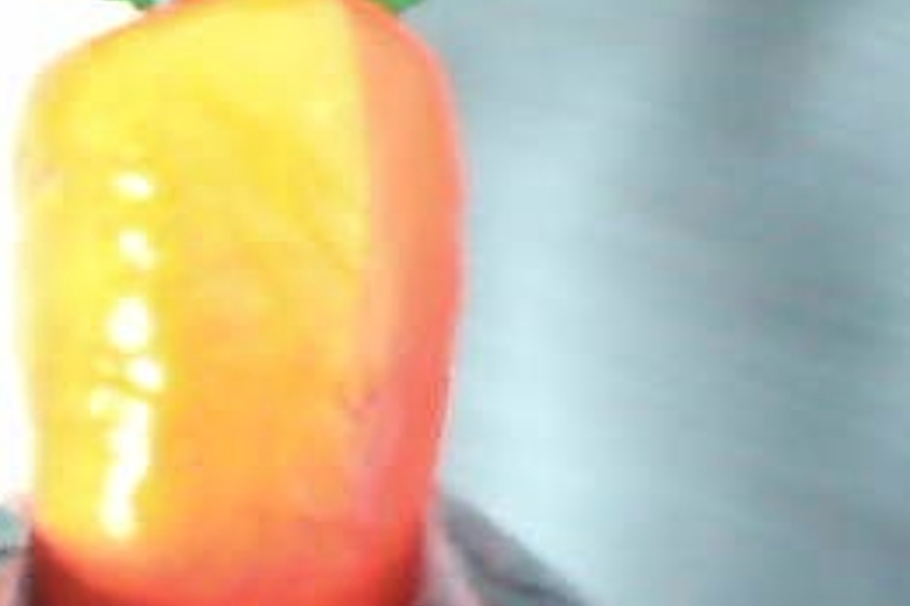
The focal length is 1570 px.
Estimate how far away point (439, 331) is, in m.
0.13
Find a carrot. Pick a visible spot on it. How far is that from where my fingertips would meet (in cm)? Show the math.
Where the fingertips would meet: pixel (229, 541), depth: about 13.4 cm
Carrot: pixel (239, 162), depth: about 12.7 cm
Forward = object depth - fingertip depth = 12.7 - 13.4 = -0.7 cm
Right of the fingertips: about 0.1 cm
Down from the fingertips: about -3.2 cm
Straight-line distance = sqrt(forward^2 + right^2 + down^2) = sqrt((-0.7)^2 + 0.1^2 + (-3.2)^2) = 3.3 cm
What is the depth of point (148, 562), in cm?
12.8
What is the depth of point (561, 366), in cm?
23.2
